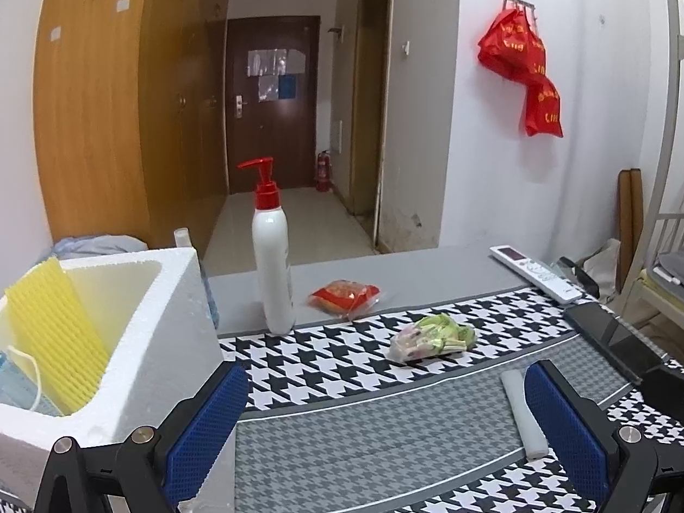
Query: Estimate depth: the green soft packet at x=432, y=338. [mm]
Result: ~347 mm
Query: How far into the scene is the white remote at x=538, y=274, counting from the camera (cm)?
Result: ~50.4 cm
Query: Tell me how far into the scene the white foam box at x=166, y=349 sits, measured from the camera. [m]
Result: ~0.141 m
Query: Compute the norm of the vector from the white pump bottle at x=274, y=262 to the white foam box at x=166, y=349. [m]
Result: ~0.202 m
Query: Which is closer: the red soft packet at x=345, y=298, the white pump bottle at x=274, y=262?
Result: the white pump bottle
